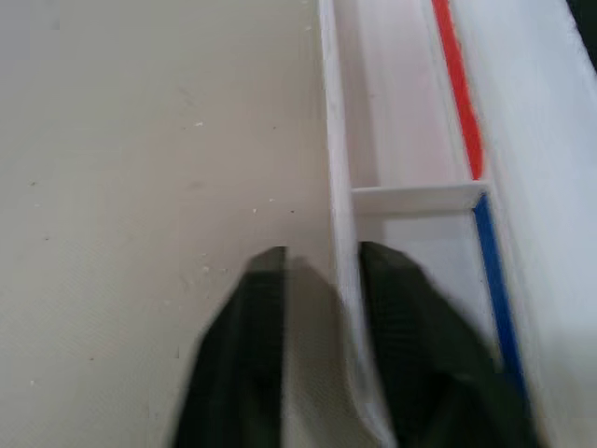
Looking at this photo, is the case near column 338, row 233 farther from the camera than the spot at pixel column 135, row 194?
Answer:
no
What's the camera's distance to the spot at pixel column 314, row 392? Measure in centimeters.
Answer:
9.0 cm
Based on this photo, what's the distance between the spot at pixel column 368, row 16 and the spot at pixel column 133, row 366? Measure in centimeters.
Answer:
14.5 cm
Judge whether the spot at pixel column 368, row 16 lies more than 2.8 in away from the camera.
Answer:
yes
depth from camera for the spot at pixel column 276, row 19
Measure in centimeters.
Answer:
14.3 cm
